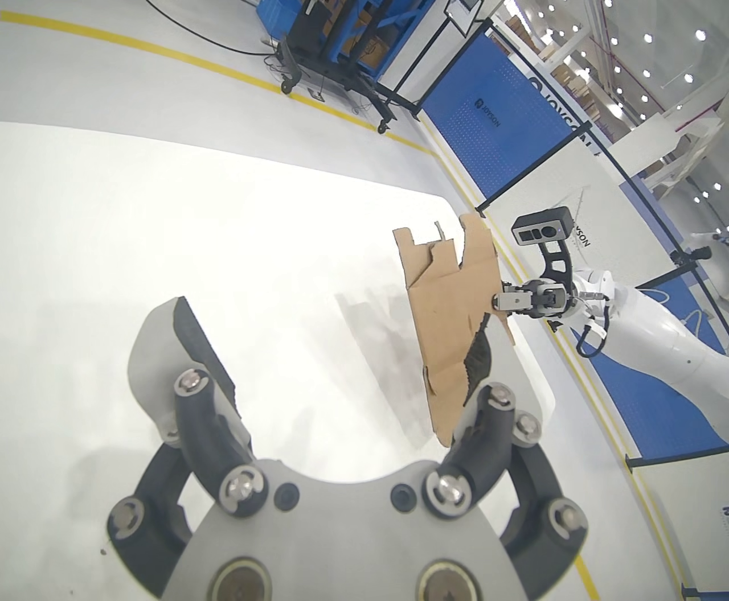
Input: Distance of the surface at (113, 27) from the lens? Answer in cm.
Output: 118.4 centimeters
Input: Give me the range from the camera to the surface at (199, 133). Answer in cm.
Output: 120.1 centimeters
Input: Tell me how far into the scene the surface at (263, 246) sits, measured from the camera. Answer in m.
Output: 0.313 meters
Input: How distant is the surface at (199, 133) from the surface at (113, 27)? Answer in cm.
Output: 79.9 centimeters
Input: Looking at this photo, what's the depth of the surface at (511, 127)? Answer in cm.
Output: 257.7 centimeters
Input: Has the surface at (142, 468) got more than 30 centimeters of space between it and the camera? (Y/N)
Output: N
